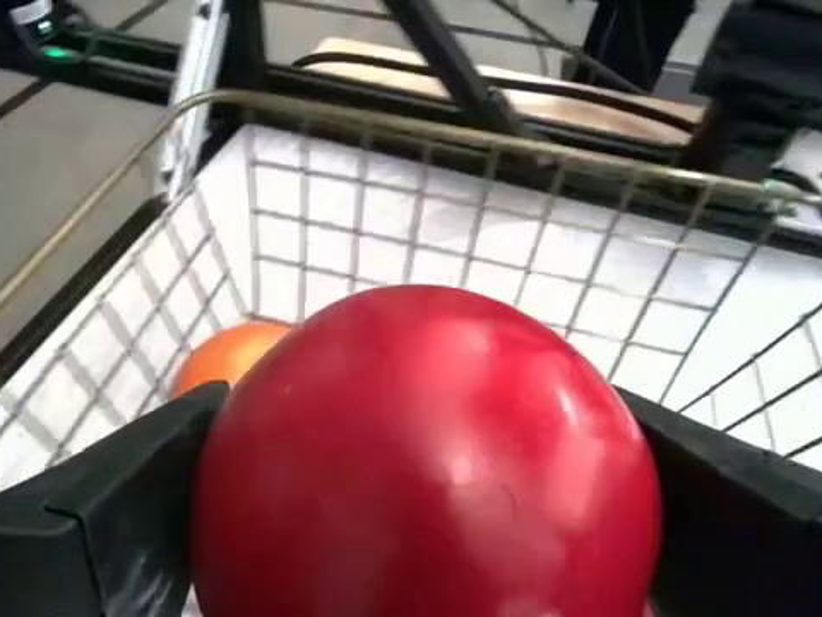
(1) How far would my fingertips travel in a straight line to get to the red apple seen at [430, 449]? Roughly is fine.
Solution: 0.04 m.
